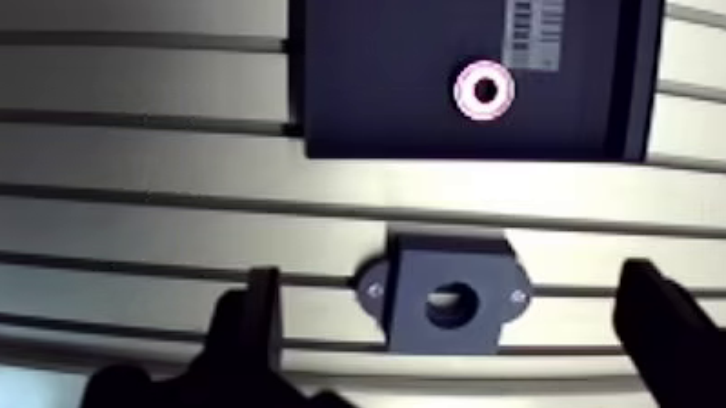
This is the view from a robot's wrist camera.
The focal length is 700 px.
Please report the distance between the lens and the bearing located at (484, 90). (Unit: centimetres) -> Approximately 40.2 centimetres
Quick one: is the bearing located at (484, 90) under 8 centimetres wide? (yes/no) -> Yes
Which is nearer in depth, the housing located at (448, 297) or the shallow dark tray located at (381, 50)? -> The shallow dark tray
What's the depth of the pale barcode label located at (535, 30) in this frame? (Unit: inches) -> Approximately 15.4 inches
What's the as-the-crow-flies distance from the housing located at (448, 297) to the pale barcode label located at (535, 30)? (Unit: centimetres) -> Approximately 18.5 centimetres
